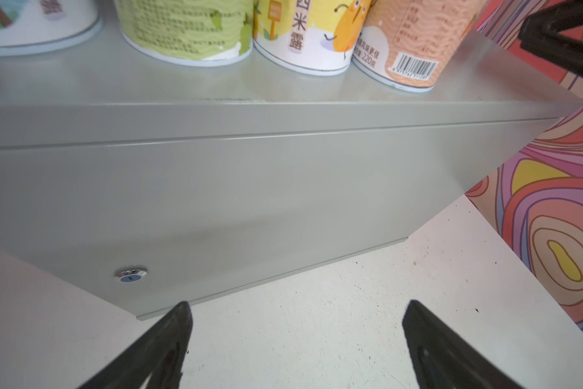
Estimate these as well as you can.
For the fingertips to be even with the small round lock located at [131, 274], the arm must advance 9 centimeters.
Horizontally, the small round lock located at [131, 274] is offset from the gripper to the left.
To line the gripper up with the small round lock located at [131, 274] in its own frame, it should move 16 centimeters to the left and 7 centimeters down.
